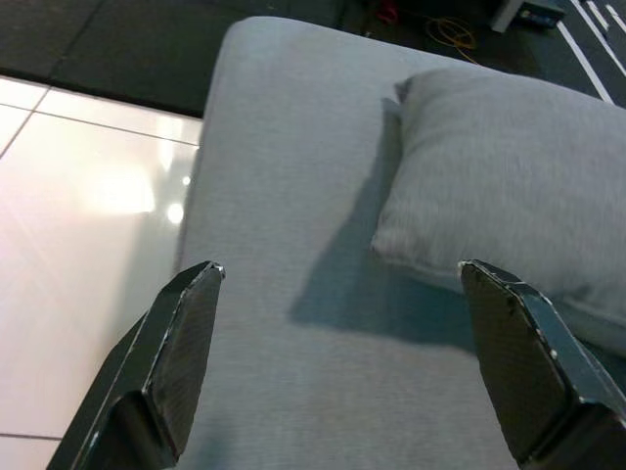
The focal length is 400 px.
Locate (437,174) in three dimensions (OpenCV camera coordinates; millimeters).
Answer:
(87, -44, 285)

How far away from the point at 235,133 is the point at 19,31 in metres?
0.905

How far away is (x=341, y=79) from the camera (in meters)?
0.481

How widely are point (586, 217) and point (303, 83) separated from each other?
32.6 centimetres

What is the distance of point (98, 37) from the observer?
1003 mm

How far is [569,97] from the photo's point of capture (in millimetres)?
342

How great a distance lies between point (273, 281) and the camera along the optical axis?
12.63 inches

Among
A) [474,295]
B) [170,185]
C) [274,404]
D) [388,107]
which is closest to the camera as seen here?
[474,295]

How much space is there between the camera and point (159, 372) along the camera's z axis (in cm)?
7.0

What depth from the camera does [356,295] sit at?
330 millimetres

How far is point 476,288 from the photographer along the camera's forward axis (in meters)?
0.103

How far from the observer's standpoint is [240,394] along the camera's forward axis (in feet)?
0.880

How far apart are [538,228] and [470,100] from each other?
0.147 metres

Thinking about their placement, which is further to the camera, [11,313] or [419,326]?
[11,313]

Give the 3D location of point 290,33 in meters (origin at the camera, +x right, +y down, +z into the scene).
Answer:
(-0.033, -0.268, 0.522)

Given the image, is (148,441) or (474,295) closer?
(148,441)

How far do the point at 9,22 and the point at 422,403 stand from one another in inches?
48.09

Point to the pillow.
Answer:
[508,166]
